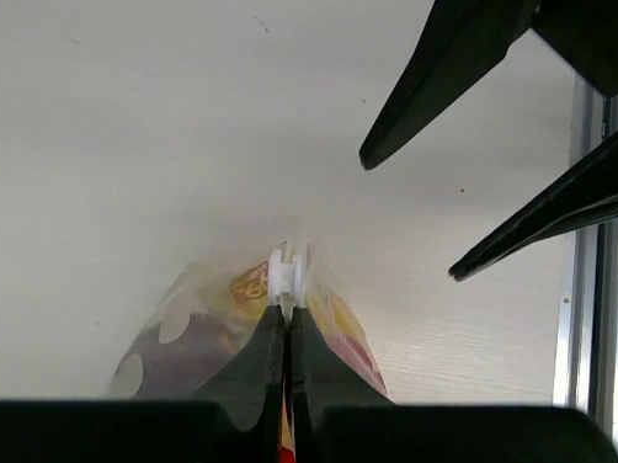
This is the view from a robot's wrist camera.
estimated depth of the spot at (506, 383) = 37.2 cm
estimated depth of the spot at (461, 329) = 38.4 cm
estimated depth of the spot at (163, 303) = 39.3 cm
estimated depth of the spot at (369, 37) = 46.8 cm
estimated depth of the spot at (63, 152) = 43.9 cm
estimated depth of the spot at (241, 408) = 7.3 cm
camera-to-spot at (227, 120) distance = 44.4 cm
